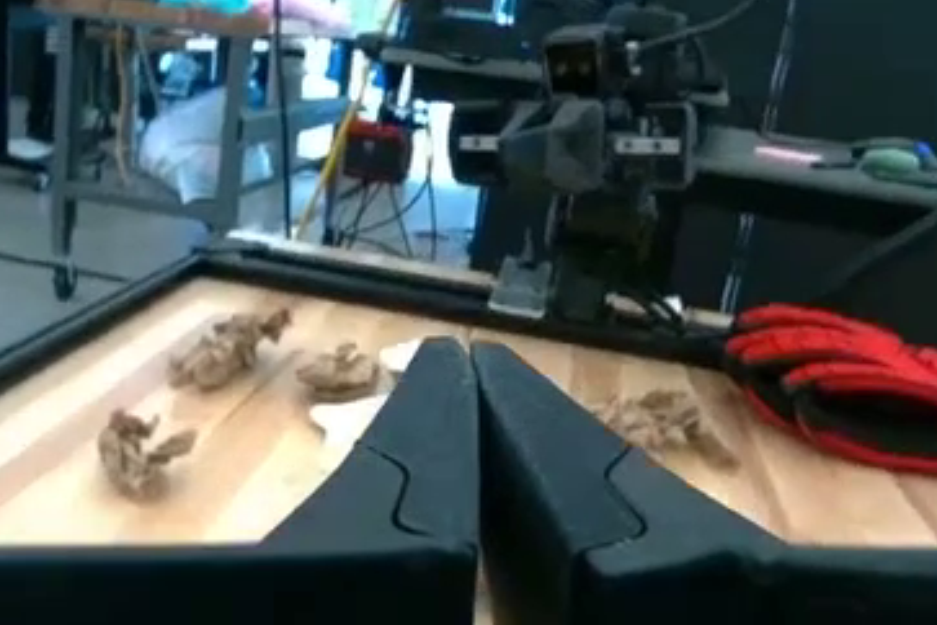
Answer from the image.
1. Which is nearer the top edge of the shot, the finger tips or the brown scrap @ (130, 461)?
The finger tips
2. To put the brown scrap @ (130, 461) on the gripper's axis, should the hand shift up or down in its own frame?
Down
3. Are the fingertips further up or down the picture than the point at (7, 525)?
Up
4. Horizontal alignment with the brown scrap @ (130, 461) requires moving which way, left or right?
Left
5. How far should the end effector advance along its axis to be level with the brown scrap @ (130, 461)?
About 0.289 m
